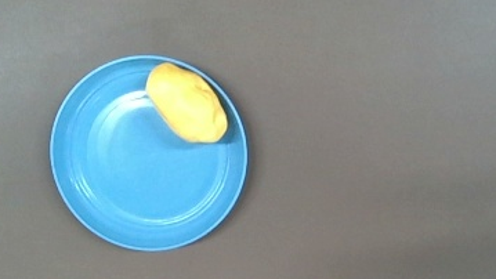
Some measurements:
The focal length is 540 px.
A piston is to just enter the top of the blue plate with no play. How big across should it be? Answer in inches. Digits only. 7.2
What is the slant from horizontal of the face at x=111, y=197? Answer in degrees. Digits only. 2
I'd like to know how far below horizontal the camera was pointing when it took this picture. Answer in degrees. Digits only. 86
